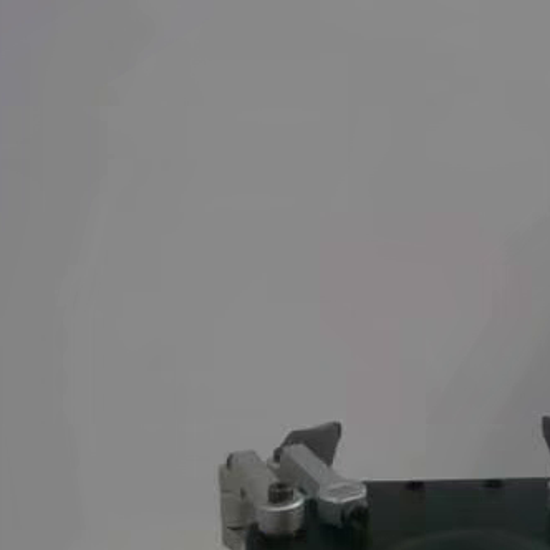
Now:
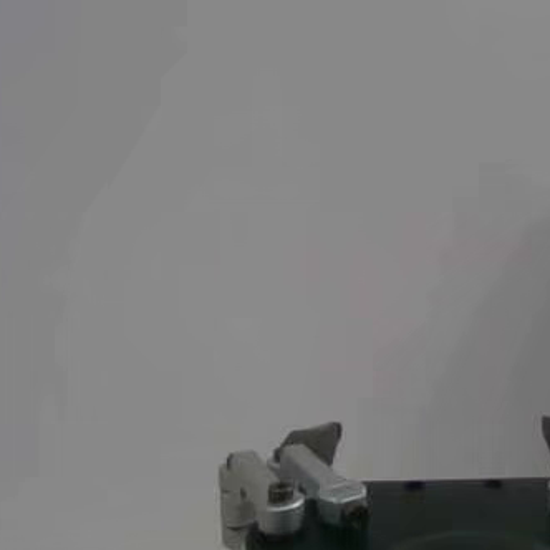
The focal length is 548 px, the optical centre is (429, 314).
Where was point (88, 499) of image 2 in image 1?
[173, 535]
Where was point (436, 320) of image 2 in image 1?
[498, 358]
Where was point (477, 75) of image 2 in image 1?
[531, 117]
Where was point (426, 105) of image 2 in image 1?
[482, 149]
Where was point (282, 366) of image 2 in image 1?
[350, 407]
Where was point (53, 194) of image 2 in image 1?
[144, 252]
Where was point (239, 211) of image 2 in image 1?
[307, 260]
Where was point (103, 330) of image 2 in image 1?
[186, 376]
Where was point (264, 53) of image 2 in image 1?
[328, 112]
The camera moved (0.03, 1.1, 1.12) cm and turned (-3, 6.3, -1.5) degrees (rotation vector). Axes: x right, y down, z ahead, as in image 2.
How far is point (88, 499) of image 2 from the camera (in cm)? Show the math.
Match in image 1: (173, 535)
Lens distortion: small
Without the rotation = (173, 535) rotated by (3, -6.3, 1.5) degrees = (96, 507)
Parallax in x = 96 − 88 = 8 px, too small to triangulate
Depth by eye ≈ 45.2 cm
